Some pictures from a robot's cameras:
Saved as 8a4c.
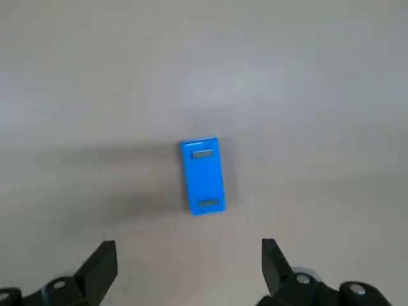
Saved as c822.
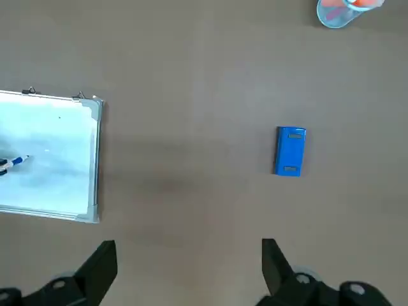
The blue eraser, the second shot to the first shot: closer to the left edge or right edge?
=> left edge
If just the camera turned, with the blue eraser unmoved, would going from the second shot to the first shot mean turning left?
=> no
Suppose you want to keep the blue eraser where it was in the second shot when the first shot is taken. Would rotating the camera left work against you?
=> no
